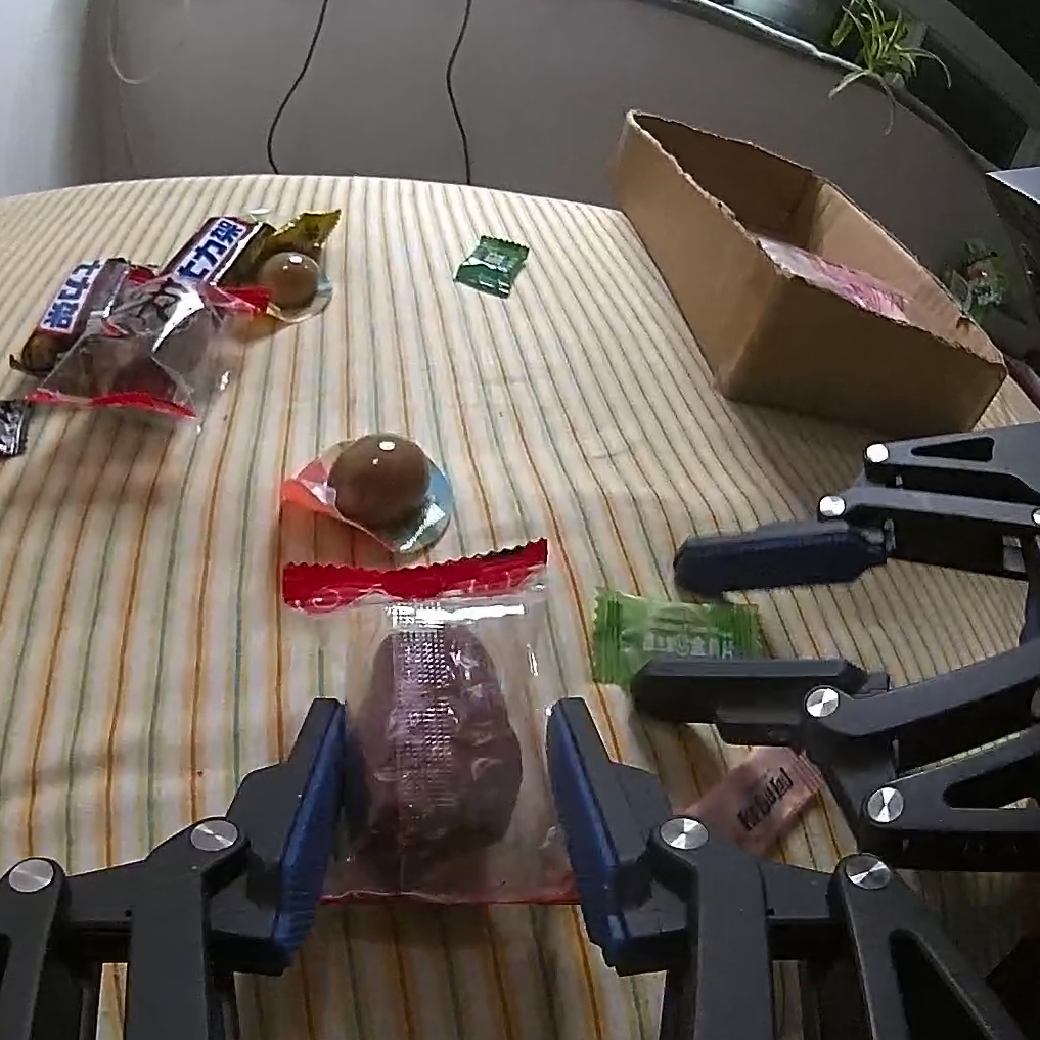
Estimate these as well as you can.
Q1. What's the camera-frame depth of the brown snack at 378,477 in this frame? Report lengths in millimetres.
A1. about 160 mm

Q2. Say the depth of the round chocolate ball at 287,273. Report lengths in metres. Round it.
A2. about 0.23 m

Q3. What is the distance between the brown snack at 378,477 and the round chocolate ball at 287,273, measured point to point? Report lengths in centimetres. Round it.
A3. about 12 cm

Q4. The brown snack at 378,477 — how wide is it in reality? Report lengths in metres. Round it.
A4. about 0.03 m

